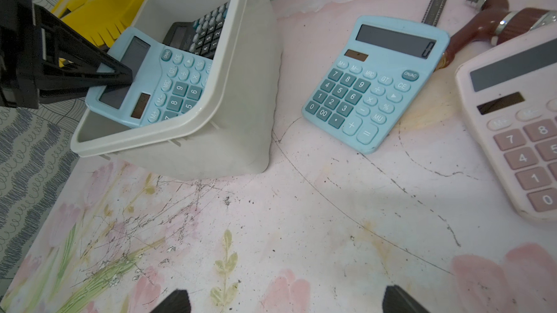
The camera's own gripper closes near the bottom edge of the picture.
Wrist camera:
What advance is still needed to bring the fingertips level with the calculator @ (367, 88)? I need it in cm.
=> Looks like 21.8 centimeters.
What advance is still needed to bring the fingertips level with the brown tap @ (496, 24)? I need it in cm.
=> Looks like 20.5 centimeters.
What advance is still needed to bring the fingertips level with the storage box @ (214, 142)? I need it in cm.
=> Looks like 13.9 centimeters.
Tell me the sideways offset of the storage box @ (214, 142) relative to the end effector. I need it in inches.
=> For the storage box @ (214, 142): 2.8 inches left.
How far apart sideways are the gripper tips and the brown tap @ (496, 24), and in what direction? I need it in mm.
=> Best guess: 221 millimeters right.
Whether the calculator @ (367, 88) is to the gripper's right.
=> yes
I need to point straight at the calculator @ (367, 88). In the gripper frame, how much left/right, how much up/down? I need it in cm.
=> It's 10.1 centimeters right and 6.3 centimeters up in the gripper's frame.
